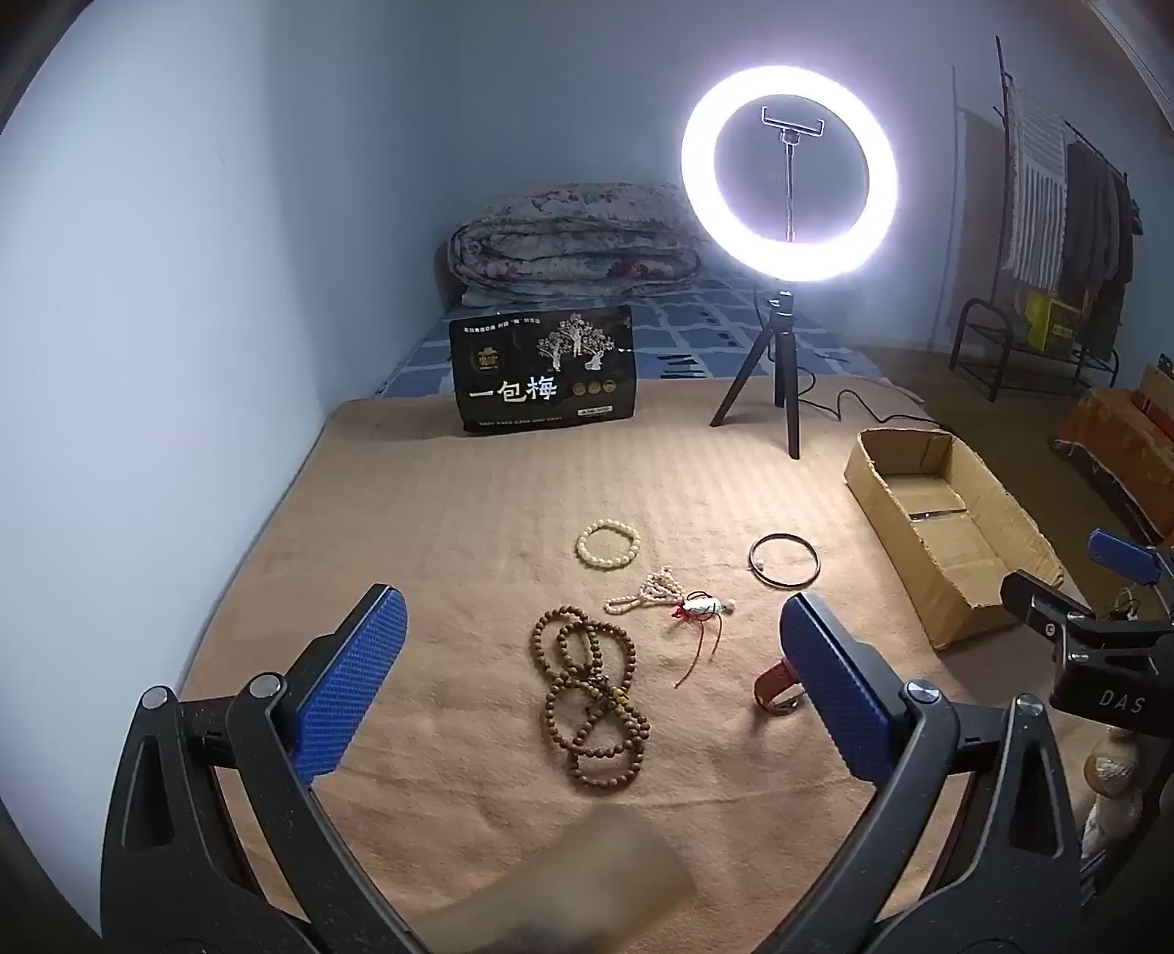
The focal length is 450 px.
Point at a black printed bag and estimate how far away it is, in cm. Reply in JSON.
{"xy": [544, 371], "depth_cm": 56.5}
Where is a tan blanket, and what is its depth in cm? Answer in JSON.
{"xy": [456, 529], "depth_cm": 43.9}
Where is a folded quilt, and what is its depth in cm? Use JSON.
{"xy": [573, 243], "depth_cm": 111.1}
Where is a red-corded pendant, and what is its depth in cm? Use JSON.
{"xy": [672, 600], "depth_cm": 35.5}
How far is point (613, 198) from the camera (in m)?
1.054
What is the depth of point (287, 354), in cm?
50.8
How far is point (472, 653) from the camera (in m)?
0.320
